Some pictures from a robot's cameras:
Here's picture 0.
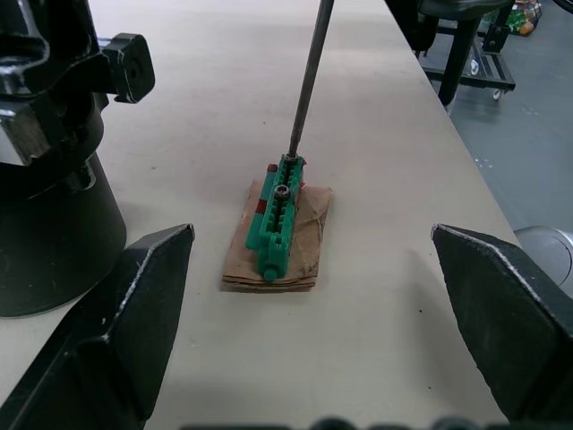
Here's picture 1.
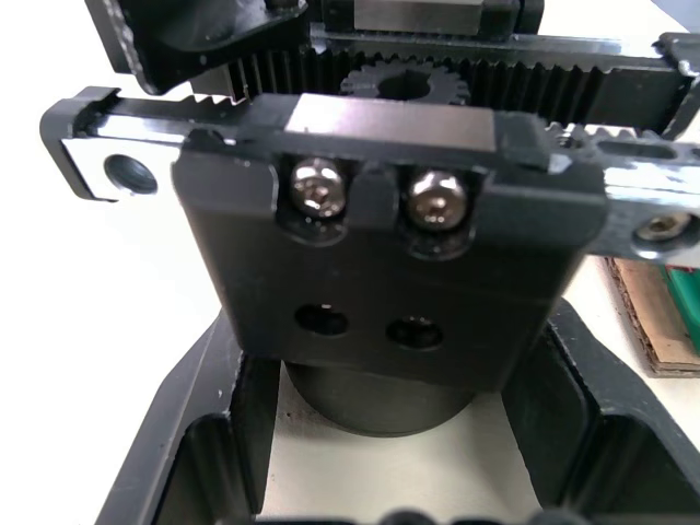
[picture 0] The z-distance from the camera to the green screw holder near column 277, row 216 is 10.6 cm.
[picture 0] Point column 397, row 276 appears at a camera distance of 10.8 cm.
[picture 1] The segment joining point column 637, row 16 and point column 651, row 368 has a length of 22.4 cm.
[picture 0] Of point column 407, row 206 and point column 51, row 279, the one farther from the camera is point column 407, row 206.
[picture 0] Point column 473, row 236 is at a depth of 8.5 cm.
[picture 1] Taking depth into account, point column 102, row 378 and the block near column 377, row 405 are 6.3 cm apart.
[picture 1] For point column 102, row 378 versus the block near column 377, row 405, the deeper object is point column 102, row 378.
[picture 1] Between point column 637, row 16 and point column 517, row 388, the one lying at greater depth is point column 637, row 16.
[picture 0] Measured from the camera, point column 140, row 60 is 7.7 cm away.
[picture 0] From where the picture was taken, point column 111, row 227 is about 10.5 cm away.
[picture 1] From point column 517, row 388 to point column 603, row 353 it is 1.5 cm.
